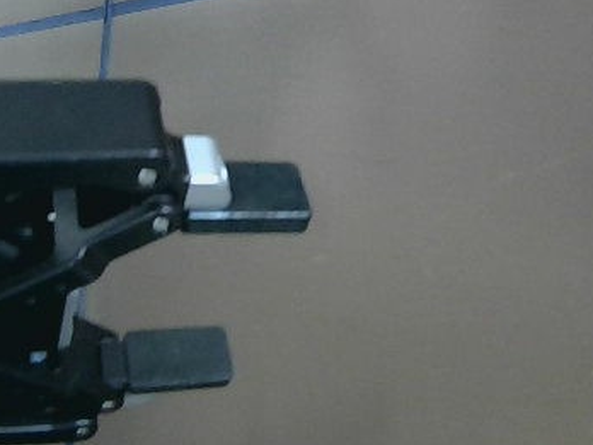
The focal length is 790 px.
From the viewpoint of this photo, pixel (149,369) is 27 cm away.
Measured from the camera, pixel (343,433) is 43 cm away.
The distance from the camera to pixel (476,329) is 38 cm.
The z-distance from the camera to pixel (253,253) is 48 cm.
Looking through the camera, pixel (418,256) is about 40 cm away.
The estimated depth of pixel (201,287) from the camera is 50 cm.
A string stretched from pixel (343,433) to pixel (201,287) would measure 13 cm.
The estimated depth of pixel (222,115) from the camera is 50 cm.
